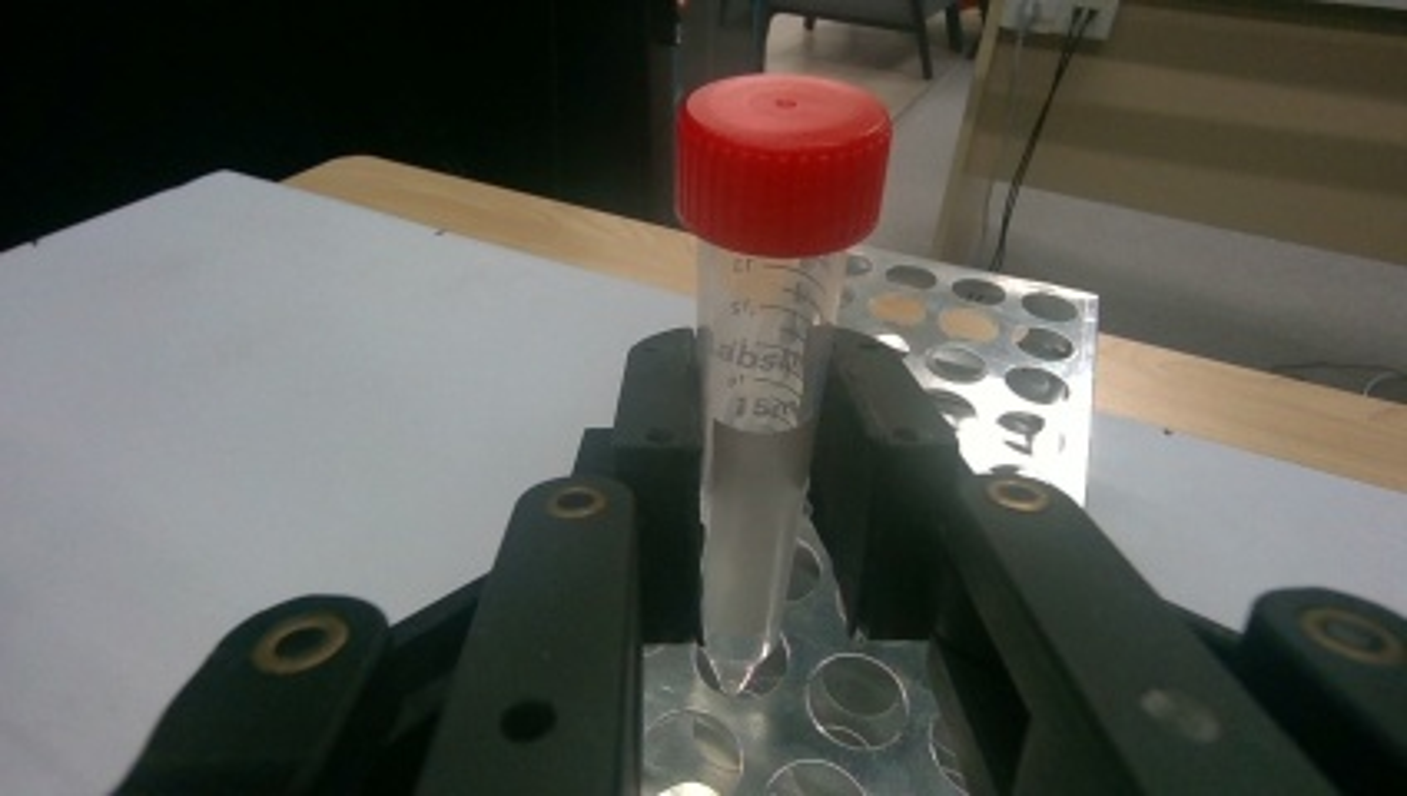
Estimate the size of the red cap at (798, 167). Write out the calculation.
Actual size: about 1.9 cm
Endpoints: (678, 157), (883, 174)
Apparent size = sqrt((883 - 678)^2 + (174 - 157)^2) = 206 px
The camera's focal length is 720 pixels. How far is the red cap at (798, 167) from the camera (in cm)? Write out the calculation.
Distance = focal length * actual size / apparent size = 720 * 1.9 / 206 = 6.6 cm
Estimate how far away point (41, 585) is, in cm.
24.1
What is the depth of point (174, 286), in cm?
38.7
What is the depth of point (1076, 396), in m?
0.208
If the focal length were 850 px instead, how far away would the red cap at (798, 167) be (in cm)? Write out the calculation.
Distance = focal length * actual size / apparent size = 850 * 1.9 / 206 = 7.8 cm
